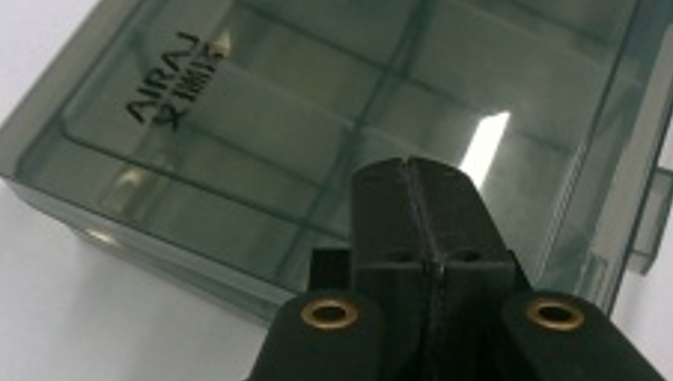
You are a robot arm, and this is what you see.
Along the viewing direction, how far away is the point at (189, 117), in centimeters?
Approximately 18.3 centimeters.

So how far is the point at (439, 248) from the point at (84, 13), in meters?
I'd say 0.173 meters.

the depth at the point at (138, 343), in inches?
Estimated at 6.9 inches.

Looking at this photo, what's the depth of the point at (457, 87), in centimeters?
Somewhere near 21.4 centimeters.

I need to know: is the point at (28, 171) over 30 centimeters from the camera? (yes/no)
No

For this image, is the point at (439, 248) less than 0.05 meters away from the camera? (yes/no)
No

